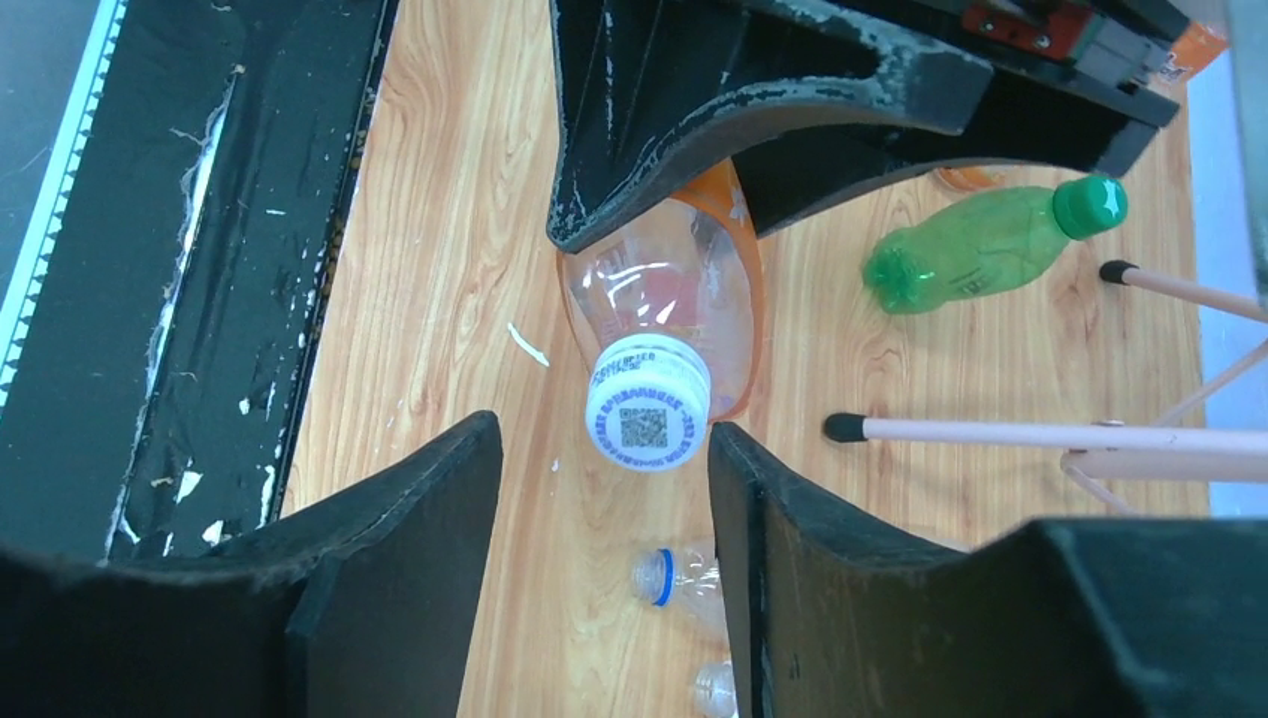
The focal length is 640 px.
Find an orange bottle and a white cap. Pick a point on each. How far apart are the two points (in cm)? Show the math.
Orange bottle: pixel (663, 287), depth ≈ 17.2 cm
White cap: pixel (649, 382), depth ≈ 14.7 cm
Difference across the image ≈ 2.5 cm
Depth difference = 17.2 - 14.7 = 2.5 cm
Distance = sqrt(difference across the image^2 + depth difference^2) = sqrt(2.5^2 + 2.5^2) = 3.5 cm
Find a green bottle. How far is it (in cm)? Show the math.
Position in the image: (984, 247)
Edge pixels: (863, 276), (1127, 206)
Size in pixels = sqrt((1127 - 863)^2 + (276 - 206)^2) = 273 px
Real size ≈ 16.0 cm
Distance from the camera = focal length * real size / size in pixels = 640 * 16.0 / 273 = 37.5 cm
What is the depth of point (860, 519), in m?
0.087
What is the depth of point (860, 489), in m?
0.433
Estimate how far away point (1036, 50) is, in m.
0.101
